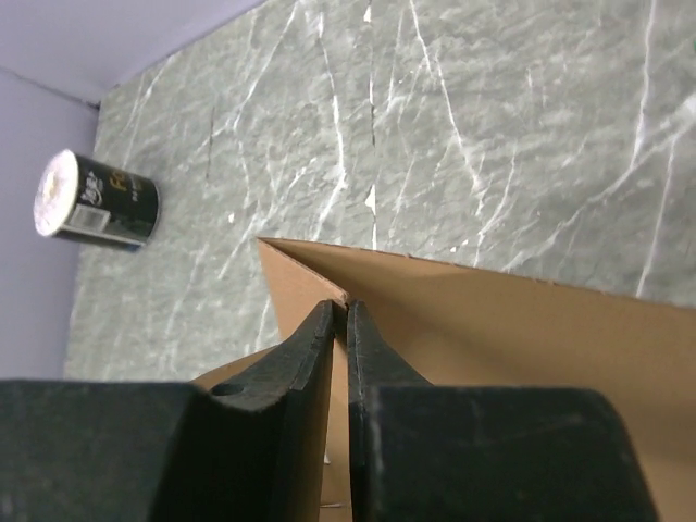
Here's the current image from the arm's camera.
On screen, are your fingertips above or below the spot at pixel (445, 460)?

Above

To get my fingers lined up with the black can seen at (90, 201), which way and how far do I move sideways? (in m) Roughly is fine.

0.29 left

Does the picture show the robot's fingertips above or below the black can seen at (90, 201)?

Below

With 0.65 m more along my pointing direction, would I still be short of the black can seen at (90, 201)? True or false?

False

